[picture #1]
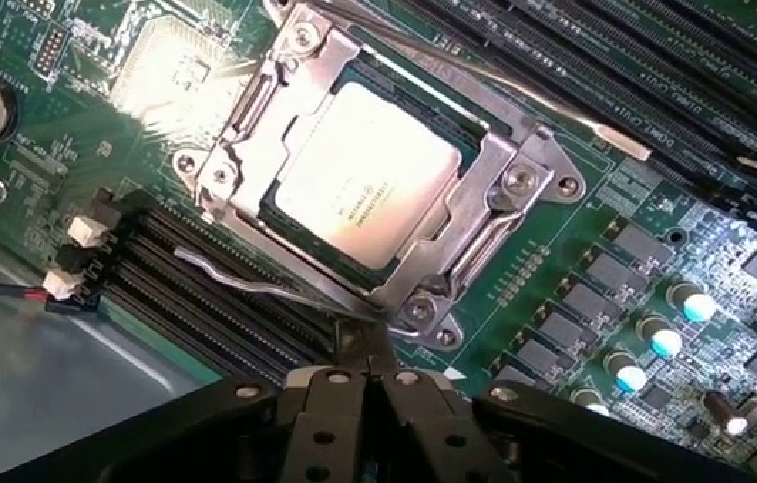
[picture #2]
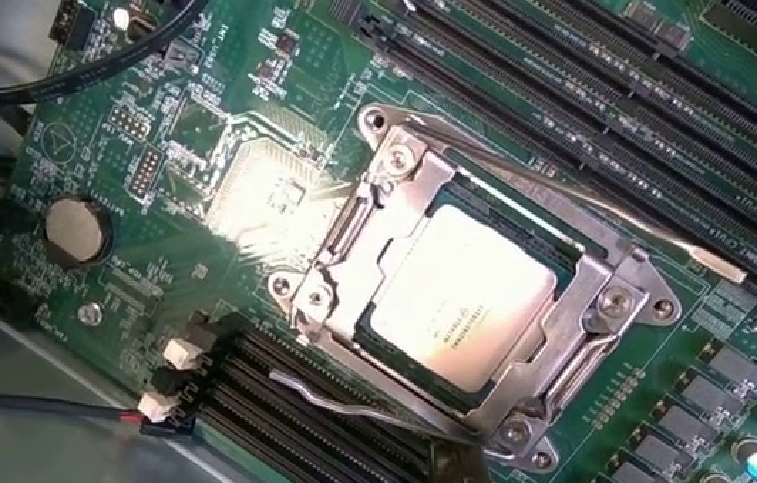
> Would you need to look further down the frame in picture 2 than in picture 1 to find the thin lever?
yes
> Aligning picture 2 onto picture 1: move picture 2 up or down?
up
